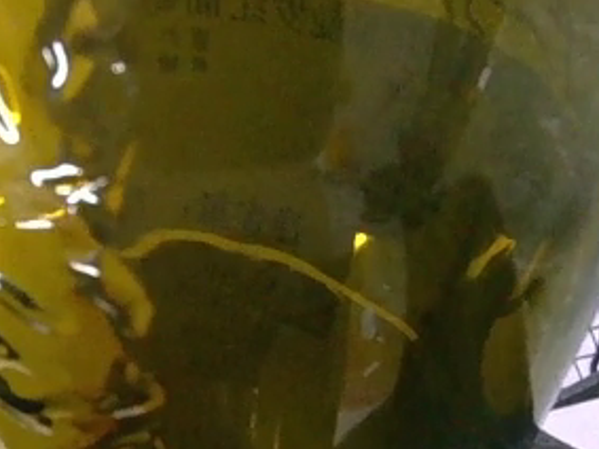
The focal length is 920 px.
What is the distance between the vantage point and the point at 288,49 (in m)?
0.071

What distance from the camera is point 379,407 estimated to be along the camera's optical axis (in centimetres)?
8.4

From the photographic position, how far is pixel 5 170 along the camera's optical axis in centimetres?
6.8

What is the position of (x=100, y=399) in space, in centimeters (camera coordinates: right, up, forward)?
(-1.7, -1.5, 7.4)

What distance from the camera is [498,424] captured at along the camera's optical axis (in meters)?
0.097

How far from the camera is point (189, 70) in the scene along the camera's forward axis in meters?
0.069

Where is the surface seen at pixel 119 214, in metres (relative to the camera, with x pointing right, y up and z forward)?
(-0.014, 0.001, 0.070)

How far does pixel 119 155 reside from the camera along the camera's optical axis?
69 millimetres

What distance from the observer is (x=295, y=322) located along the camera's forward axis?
77 mm

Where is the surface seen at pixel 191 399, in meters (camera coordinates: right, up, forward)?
(-0.009, -0.015, 0.076)

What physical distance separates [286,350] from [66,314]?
1.9 centimetres

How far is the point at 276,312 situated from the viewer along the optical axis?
7.6cm

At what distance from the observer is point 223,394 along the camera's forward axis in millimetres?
77
